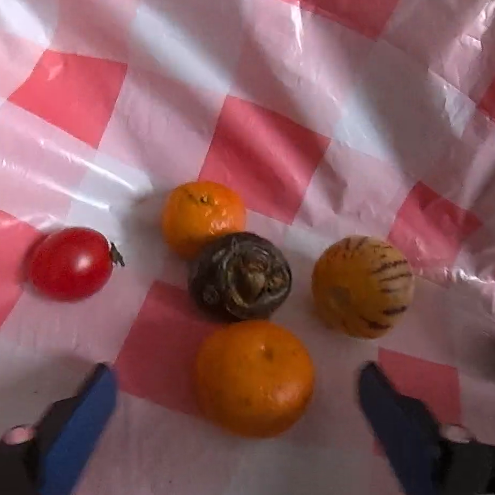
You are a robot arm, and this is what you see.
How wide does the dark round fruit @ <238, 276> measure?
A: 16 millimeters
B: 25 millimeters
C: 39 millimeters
C
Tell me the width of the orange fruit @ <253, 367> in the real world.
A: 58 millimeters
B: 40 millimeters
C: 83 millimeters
B
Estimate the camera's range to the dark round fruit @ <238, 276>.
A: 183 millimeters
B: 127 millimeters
B
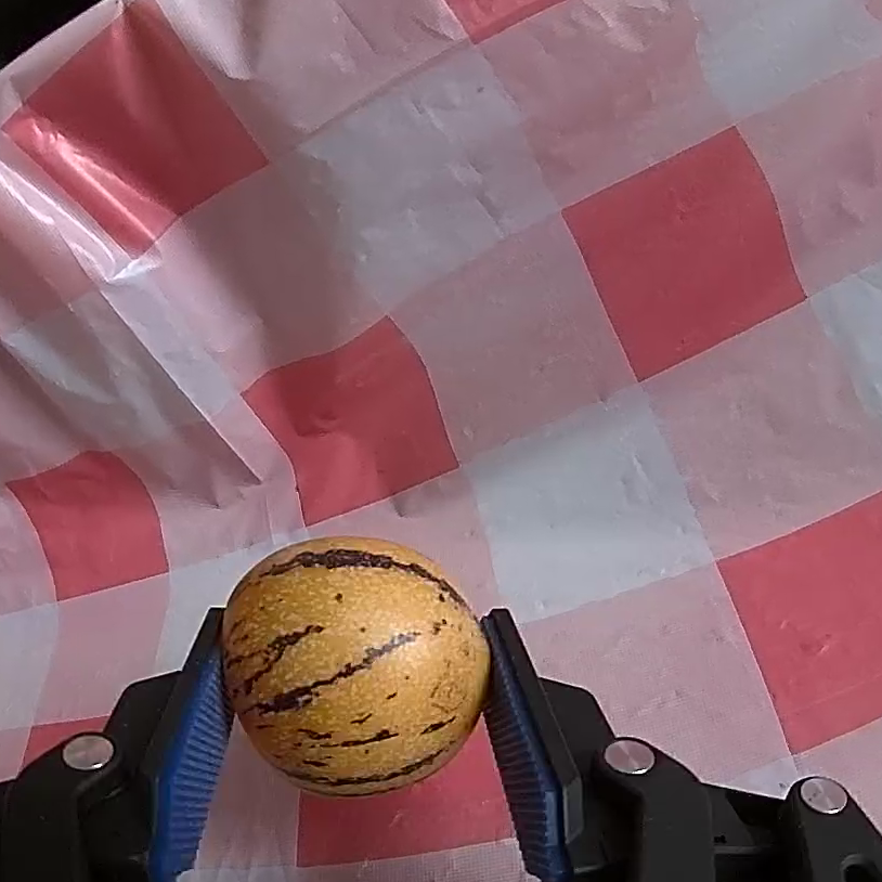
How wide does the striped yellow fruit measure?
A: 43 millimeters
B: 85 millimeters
A
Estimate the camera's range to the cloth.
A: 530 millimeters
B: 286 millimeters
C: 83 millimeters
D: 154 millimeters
D
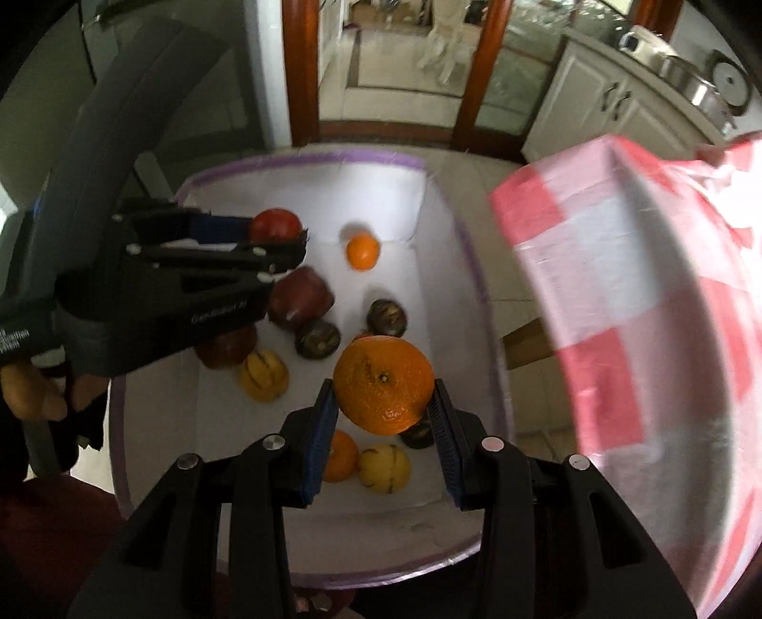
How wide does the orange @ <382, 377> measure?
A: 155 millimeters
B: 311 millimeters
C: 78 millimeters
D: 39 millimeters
D
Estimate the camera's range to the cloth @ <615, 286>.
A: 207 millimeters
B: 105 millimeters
B
